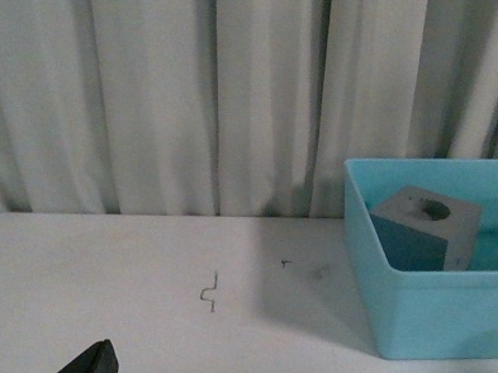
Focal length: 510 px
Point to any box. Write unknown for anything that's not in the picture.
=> (468,308)
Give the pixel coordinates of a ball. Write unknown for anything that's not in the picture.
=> unknown
